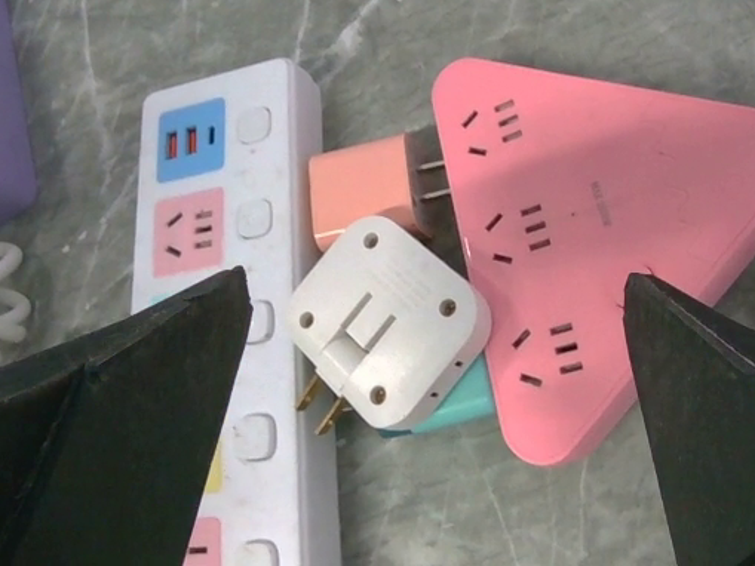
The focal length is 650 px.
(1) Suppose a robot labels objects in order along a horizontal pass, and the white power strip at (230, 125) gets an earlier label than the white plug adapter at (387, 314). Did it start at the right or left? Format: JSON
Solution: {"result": "left"}
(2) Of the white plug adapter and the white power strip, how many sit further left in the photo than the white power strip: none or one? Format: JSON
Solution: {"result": "none"}
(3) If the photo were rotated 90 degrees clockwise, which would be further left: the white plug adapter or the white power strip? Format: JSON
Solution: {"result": "the white plug adapter"}
